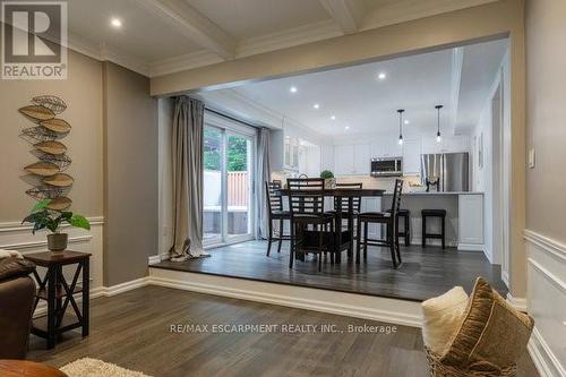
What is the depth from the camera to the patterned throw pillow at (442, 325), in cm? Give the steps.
Edge pixels: (461, 286), (435, 353)
Actual size across the line of sight ≈ 34.1 cm
Size in the image = √((461 - 435)² + (353 - 286)²) = 72 px
Focal length ≈ 330 px
Depth = focal length × actual size / size in the image = 330 × 34.1 / 72 = 156.3 cm
